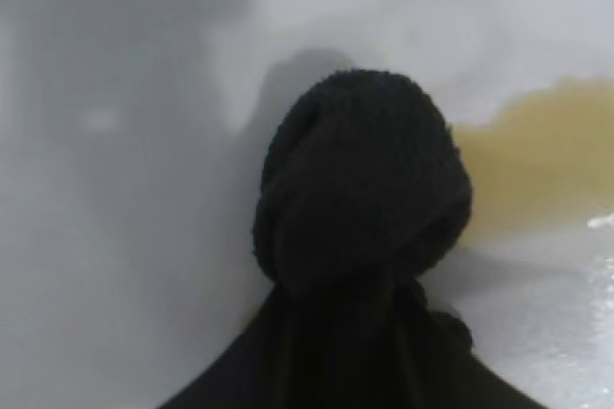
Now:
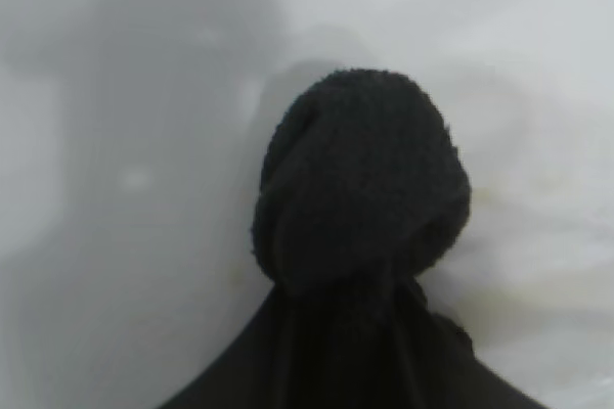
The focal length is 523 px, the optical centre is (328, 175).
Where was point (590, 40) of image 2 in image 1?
out of view
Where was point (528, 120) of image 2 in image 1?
out of view
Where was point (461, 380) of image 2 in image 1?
on the gripper
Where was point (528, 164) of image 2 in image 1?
out of view
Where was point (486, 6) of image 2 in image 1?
out of view
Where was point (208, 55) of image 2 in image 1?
out of view
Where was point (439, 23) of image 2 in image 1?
out of view
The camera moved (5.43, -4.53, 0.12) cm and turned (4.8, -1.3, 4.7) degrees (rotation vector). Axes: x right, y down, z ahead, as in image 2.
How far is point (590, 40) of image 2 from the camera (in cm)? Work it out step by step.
In image 1: out of view, so can't triangulate
Depth by eye ≈ 12.1 cm
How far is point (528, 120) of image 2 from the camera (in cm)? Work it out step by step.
In image 1: out of view, so can't triangulate
Depth by eye ≈ 12.4 cm
